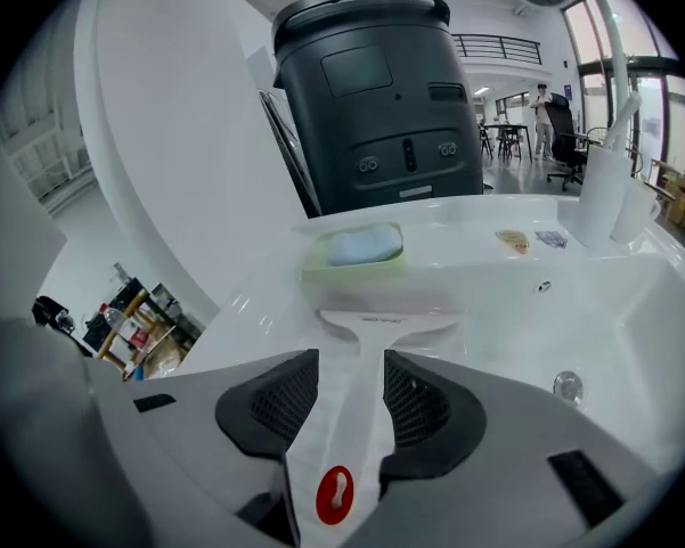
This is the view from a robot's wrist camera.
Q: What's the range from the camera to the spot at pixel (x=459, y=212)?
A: 18.7 cm
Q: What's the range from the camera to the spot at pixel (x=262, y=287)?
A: 19.9 cm
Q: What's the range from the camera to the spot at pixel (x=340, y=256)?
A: 18.0 cm
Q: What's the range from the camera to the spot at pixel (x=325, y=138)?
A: 37.4 cm
